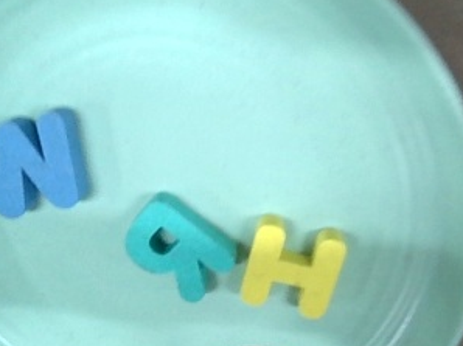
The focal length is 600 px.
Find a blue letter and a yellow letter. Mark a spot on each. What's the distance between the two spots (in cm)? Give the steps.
Blue letter: at (22, 159), depth: about 19.0 cm
Yellow letter: at (313, 273), depth: about 19.9 cm
Difference across the image: about 9.9 cm
Depth difference = 19.9 - 19.0 = 0.9 cm
Straight-line distance = sqrt(difference across the image^2 + depth difference^2) = sqrt(9.9^2 + 0.9^2) = 9.9 cm
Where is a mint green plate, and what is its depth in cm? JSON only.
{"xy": [240, 72], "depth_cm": 18.0}
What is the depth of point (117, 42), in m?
0.178
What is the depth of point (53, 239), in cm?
20.9
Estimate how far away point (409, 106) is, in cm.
17.2
